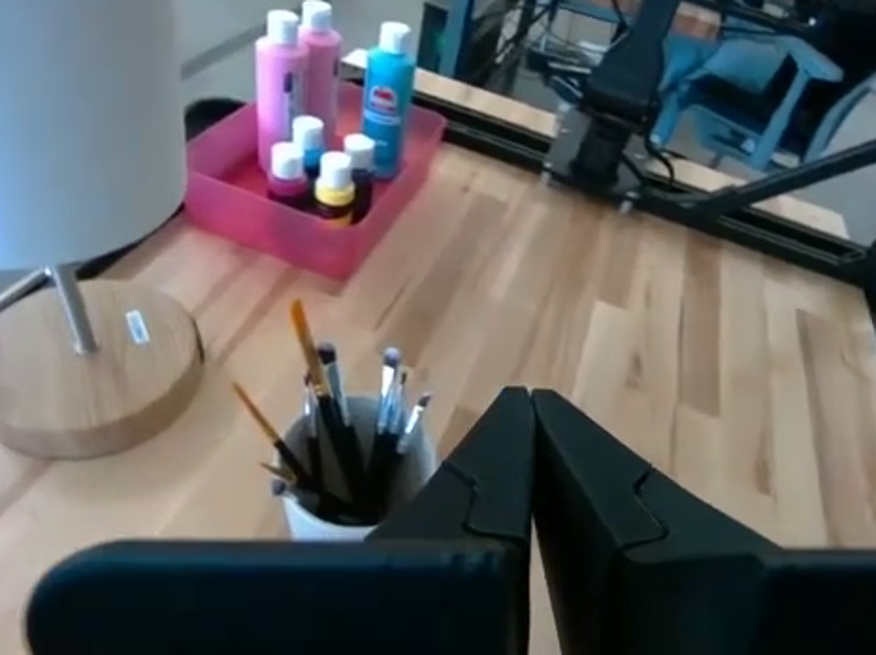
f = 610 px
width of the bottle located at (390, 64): 4.6 cm
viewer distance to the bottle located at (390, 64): 61.0 cm
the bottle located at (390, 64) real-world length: 15.5 cm
